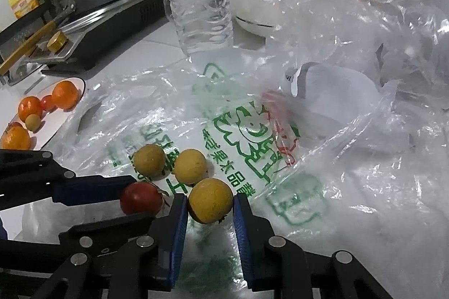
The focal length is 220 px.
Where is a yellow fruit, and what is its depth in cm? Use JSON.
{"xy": [211, 195], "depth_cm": 11.3}
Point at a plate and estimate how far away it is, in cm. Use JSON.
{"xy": [53, 120], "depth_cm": 26.6}
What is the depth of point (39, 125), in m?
0.266
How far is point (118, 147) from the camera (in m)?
0.209
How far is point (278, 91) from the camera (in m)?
0.133
